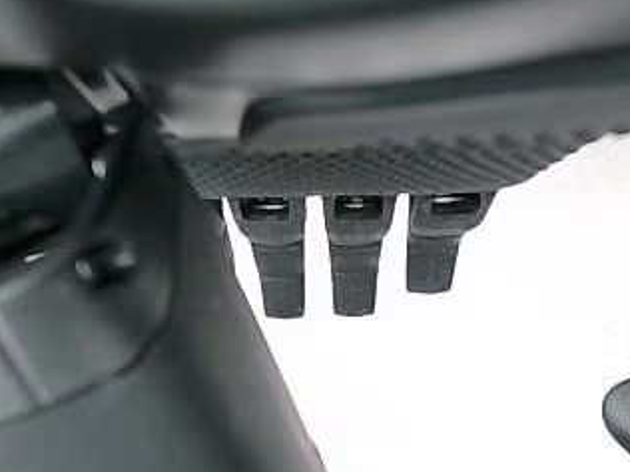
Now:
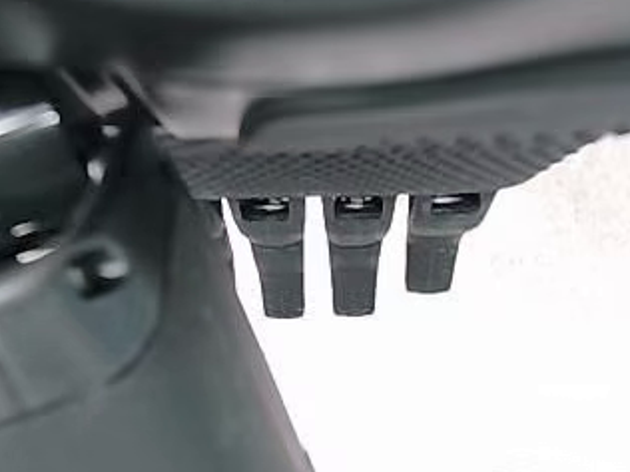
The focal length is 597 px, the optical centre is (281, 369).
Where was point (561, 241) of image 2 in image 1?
hidden
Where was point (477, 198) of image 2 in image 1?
on the gripper
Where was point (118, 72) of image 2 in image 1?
on the gripper
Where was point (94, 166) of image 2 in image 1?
on the gripper
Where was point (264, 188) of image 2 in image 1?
on the gripper
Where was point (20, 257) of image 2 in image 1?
on the gripper
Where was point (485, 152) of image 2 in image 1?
on the gripper
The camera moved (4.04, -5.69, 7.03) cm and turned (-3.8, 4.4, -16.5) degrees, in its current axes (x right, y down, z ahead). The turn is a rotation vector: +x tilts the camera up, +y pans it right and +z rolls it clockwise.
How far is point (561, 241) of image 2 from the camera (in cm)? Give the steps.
In image 1: hidden, so can't triangulate
Depth: about 47.6 cm
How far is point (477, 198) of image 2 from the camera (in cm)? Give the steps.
In image 1: it moves with the camera, so can't triangulate
Depth: about 11.3 cm
